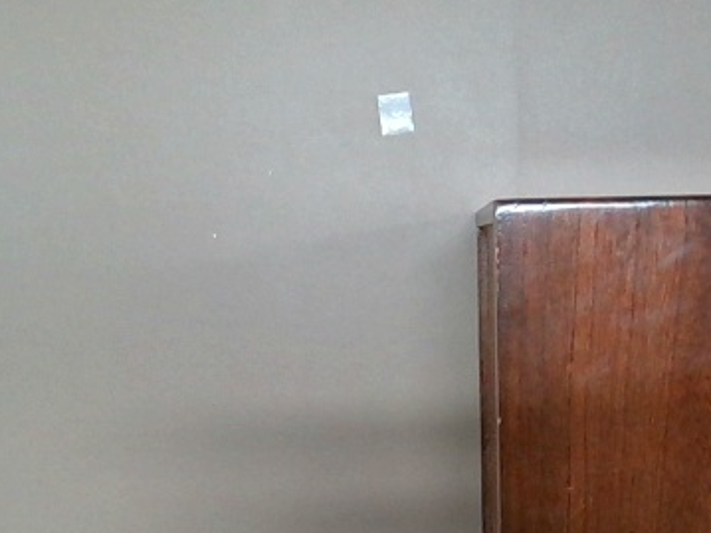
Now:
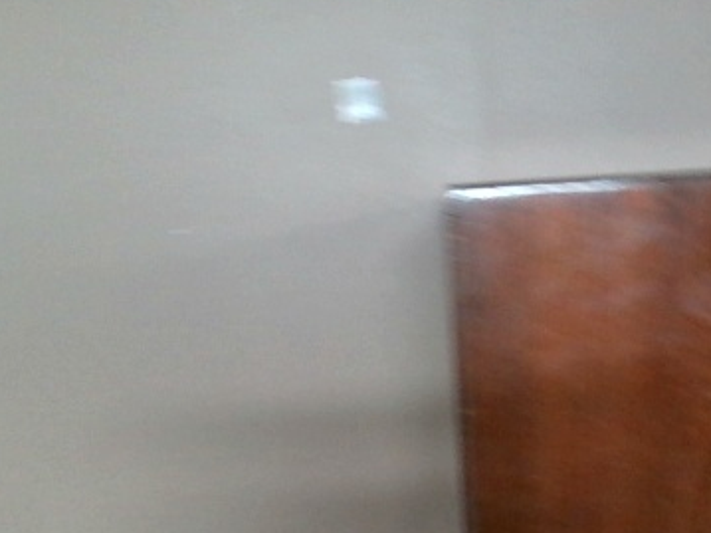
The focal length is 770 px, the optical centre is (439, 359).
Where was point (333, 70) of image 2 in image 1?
[369, 83]
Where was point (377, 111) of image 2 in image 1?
[412, 125]
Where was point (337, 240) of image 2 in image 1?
[369, 250]
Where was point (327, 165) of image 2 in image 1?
[362, 176]
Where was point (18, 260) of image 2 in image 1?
[57, 259]
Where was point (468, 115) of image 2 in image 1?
[502, 132]
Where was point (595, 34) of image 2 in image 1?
[629, 56]
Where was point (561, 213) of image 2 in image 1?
[598, 229]
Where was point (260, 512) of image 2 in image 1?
[282, 515]
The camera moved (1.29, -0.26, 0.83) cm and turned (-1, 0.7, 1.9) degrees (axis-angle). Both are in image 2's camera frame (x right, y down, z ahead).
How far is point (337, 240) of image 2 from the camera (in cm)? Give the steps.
Match in image 1: (369, 250)
Lens distortion: small
Corrected for the turn = (369, 250) rotated by (1, -0.7, -1.9) degrees = (355, 239)
Parallax in x = 355 - 337 = 18 px
Pixels from centre = 355 - 439 = -84 px
Depth = (focal length * move right - pixels from centre * move ahead) / parallax = (770 * 1.29 - (-84) * 0.83) / 18 = (993.3 - (-69.72)) / 18 = 1063.02 / 18 = 59.1 cm
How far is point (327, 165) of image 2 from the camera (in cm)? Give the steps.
Match in image 1: (362, 176)
Lens distortion: small
Corrected for the turn = (362, 176) rotated by (1, -0.7, -1.9) degrees = (346, 164)
Parallax in x = 346 - 327 = 19 px
Pixels from centre = 346 - 439 = -93 px
Depth = (focal length * move right - pixels from centre * move ahead) / parallax = (770 * 1.29 - (-93) * 0.83) / 19 = (993.3 - (-77.19)) / 19 = 1070.49 / 19 = 56.3 cm
